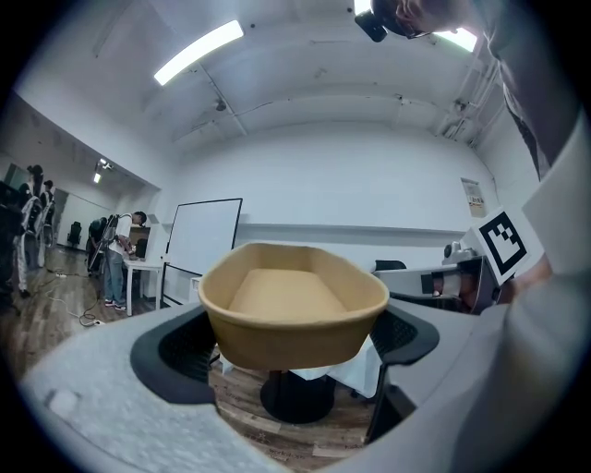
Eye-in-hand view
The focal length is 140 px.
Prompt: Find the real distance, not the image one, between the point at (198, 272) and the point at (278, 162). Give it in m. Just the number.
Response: 1.68

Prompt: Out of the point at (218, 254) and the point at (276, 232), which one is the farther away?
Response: point at (276, 232)

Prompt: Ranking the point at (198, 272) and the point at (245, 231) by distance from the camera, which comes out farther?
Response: point at (245, 231)

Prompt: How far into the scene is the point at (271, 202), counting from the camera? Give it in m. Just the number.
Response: 1.58

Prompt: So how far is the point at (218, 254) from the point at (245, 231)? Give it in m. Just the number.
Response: 0.47

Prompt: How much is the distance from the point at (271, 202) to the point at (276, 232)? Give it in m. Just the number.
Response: 0.35

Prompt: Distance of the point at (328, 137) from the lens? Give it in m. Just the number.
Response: 1.66

